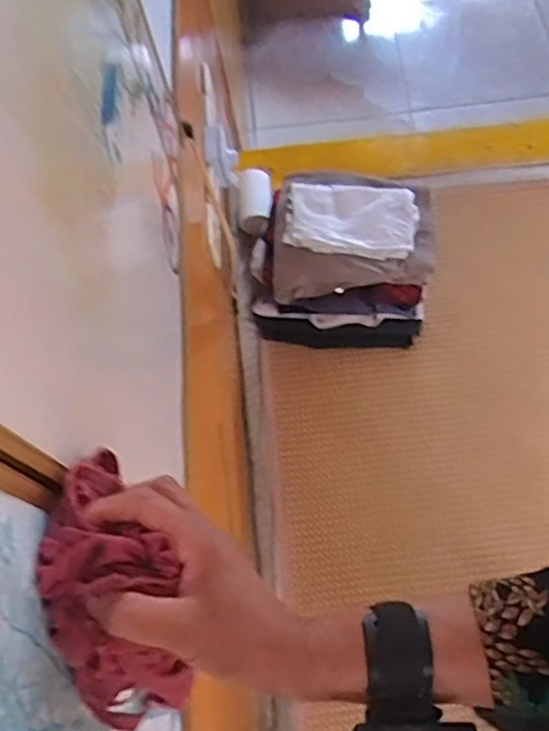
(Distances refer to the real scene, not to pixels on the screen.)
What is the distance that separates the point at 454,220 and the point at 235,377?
1.916 feet

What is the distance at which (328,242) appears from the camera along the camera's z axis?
131.4 cm

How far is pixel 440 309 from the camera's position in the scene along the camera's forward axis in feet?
4.789

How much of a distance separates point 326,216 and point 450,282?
0.324 meters

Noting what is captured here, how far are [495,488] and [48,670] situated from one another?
1.127m

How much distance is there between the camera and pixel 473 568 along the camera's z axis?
130.6 centimetres

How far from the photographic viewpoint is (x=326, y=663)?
38.3 cm

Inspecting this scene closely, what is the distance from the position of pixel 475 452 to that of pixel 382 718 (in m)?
1.075

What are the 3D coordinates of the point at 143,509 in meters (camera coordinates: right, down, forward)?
(-0.075, 0.082, 0.406)

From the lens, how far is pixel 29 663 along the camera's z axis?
375mm

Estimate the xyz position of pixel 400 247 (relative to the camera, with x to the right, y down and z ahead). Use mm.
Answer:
(245, -231, 1317)

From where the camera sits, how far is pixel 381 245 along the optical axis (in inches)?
52.00

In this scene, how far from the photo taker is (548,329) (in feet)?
4.707

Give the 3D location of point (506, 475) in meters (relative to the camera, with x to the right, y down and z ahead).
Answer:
(0.467, 0.219, 1.373)

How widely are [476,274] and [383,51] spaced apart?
1.547 meters

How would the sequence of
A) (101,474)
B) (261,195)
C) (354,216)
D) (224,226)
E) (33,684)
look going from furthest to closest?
(261,195)
(354,216)
(224,226)
(101,474)
(33,684)

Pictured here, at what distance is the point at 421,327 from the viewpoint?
1.464 m

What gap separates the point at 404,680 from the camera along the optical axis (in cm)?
38.6

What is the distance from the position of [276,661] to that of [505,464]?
3.621 feet

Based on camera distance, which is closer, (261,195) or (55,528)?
(55,528)

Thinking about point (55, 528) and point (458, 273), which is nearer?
point (55, 528)

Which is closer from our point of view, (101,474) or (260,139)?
(101,474)

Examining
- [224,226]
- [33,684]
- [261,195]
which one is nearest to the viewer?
[33,684]
